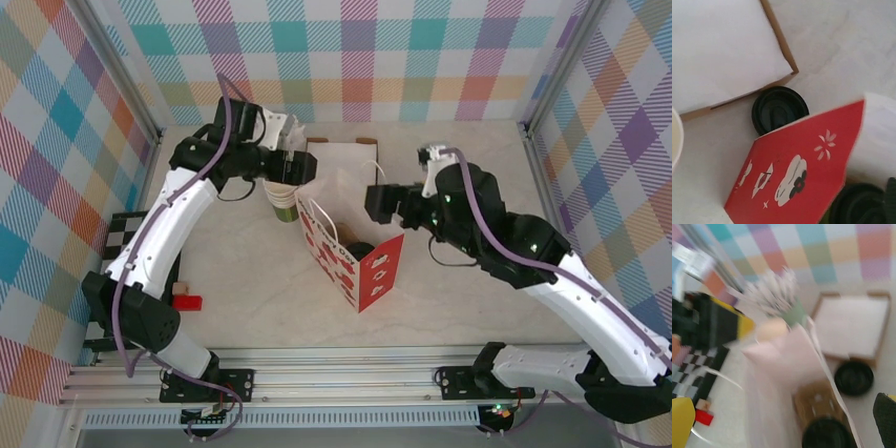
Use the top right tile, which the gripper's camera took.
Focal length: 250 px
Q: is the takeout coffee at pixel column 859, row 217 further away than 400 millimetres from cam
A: nope
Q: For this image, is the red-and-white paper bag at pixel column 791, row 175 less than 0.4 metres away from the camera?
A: yep
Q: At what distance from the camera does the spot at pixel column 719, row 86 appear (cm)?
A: 34.7 centimetres
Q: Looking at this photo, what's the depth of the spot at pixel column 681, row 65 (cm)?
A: 33.3 centimetres
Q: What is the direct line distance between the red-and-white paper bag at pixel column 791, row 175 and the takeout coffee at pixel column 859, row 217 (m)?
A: 0.143 metres
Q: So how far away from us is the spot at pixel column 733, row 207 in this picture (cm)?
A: 30.0 centimetres
